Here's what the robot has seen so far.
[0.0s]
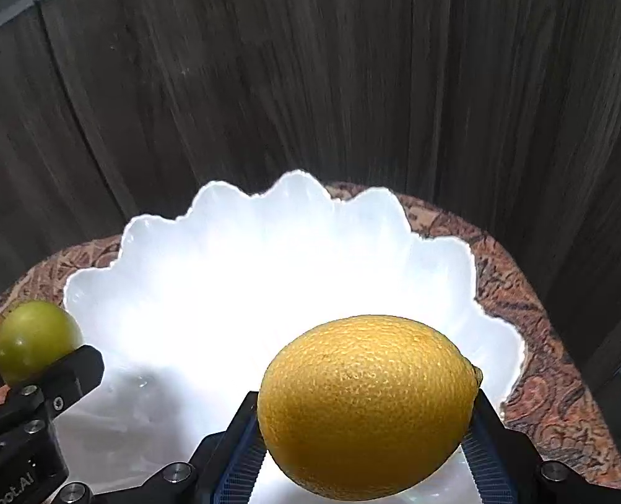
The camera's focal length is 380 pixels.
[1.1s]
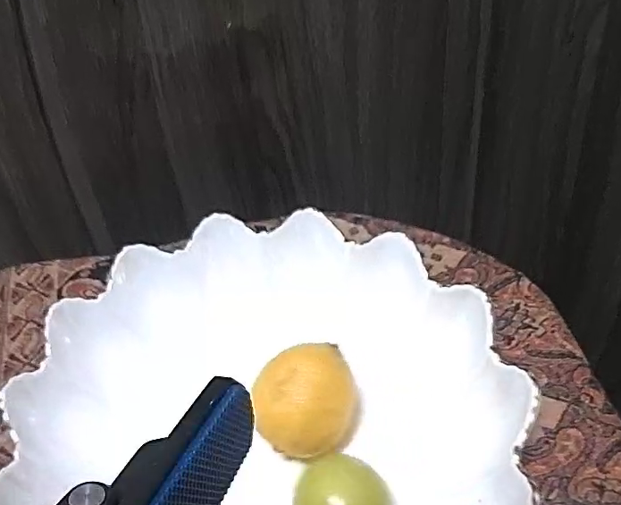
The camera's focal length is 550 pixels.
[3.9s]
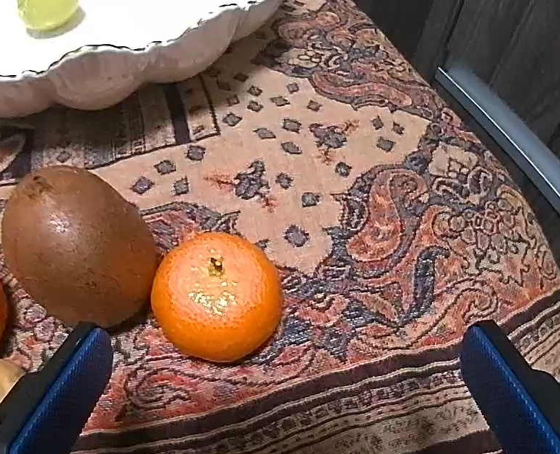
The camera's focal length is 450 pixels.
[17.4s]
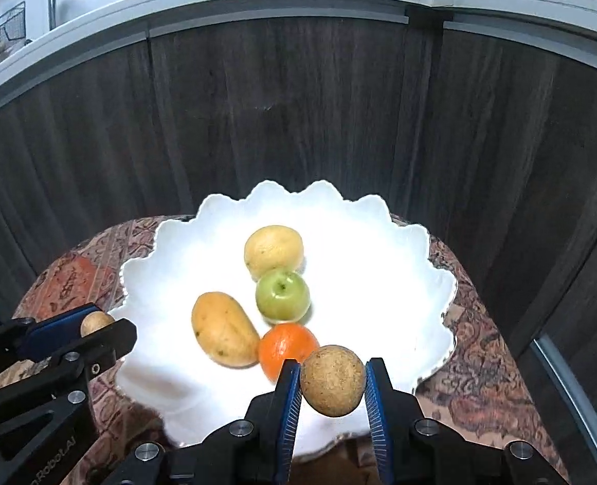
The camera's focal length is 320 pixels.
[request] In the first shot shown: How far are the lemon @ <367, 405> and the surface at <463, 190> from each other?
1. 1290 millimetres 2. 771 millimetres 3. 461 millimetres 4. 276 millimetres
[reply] 3
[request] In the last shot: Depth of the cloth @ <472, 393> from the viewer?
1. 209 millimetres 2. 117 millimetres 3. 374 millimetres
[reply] 1
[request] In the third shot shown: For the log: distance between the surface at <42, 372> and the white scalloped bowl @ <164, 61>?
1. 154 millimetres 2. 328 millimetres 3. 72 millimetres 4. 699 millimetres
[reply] 1
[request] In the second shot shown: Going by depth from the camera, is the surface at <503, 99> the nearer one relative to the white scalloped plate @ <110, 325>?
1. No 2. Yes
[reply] 1
